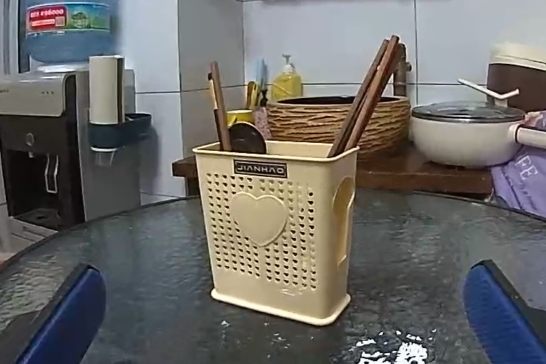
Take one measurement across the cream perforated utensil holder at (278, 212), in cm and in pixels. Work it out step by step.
True size ≈ 13.6 cm
Opposite edges: (206, 227), (350, 235)
Size in the image = sqrt((350 - 206)^2 + (235 - 227)^2) = 144 px
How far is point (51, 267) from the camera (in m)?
0.489
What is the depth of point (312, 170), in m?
0.354
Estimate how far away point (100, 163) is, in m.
1.057
